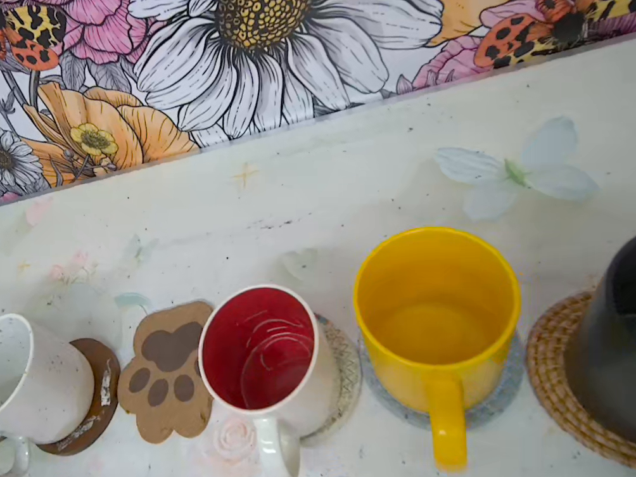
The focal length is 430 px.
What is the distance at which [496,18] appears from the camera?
0.466m

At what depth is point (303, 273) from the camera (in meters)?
0.404

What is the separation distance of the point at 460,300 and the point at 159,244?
307 millimetres

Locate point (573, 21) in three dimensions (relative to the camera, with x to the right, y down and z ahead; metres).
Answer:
(0.220, -0.184, 0.477)

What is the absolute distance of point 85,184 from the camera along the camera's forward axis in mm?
555

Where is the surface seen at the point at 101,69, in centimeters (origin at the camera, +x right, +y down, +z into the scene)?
(-25.3, -18.5, 46.0)

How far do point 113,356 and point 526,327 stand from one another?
347 millimetres

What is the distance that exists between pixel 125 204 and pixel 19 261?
0.572ft

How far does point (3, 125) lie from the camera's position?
0.507 meters

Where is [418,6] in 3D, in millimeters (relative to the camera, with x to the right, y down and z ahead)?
(85, -200, 446)

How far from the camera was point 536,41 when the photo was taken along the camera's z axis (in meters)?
0.491

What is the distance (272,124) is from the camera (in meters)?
0.543

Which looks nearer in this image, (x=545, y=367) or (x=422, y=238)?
(x=422, y=238)

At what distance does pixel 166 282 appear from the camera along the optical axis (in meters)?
0.432

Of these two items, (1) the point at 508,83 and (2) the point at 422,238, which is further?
(1) the point at 508,83

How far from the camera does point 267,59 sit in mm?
470

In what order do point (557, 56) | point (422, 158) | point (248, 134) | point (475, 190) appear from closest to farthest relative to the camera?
1. point (475, 190)
2. point (422, 158)
3. point (557, 56)
4. point (248, 134)

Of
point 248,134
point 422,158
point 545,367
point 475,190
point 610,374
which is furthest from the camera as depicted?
point 248,134

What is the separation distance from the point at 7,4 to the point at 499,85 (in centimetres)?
49.8

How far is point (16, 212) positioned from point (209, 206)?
348 mm

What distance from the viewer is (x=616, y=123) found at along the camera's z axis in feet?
1.375

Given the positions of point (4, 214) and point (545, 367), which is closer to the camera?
point (545, 367)

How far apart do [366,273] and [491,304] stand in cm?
7.6
